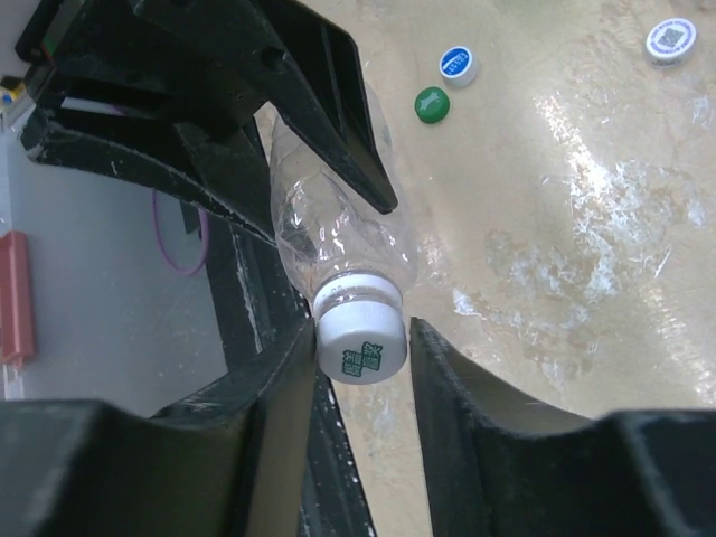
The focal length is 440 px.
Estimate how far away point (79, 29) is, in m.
0.128
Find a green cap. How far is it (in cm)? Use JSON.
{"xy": [431, 101], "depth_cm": 38.0}
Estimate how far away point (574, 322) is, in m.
0.316
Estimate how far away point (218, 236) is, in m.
0.488
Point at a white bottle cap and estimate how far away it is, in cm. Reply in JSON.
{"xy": [459, 66], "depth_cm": 37.1}
